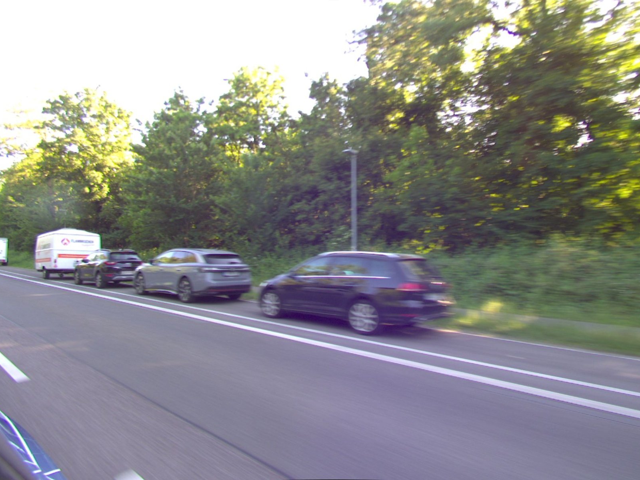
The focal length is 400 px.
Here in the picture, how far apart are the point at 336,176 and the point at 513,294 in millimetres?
10453

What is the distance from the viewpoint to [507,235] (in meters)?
15.4

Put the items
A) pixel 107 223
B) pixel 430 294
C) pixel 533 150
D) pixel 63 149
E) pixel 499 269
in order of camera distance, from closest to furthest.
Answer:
pixel 430 294 → pixel 499 269 → pixel 533 150 → pixel 63 149 → pixel 107 223

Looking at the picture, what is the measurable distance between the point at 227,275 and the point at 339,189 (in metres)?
10.1

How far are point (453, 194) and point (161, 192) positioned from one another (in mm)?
17845

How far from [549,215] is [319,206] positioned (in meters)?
10.7

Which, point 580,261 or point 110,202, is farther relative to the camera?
point 110,202

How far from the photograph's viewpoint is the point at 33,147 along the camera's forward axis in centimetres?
4451

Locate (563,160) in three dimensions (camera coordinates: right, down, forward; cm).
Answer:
(957, -306, 1532)

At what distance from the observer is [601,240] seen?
11.9 meters

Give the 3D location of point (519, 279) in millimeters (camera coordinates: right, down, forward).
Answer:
(5932, 1138, 11601)

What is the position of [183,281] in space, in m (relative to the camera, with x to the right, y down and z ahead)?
(-3.87, 1.14, 11.46)

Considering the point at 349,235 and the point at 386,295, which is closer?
the point at 386,295

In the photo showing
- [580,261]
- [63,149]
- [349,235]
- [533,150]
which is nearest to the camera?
[580,261]

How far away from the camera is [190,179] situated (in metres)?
25.2

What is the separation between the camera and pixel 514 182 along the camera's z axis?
17.6 meters

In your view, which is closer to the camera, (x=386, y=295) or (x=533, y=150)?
(x=386, y=295)

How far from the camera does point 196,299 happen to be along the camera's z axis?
37.0 feet

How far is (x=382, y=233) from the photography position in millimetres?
19946

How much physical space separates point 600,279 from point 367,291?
24.2ft

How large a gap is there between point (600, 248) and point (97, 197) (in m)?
43.0

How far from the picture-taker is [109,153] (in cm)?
4249

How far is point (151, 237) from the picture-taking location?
111 ft
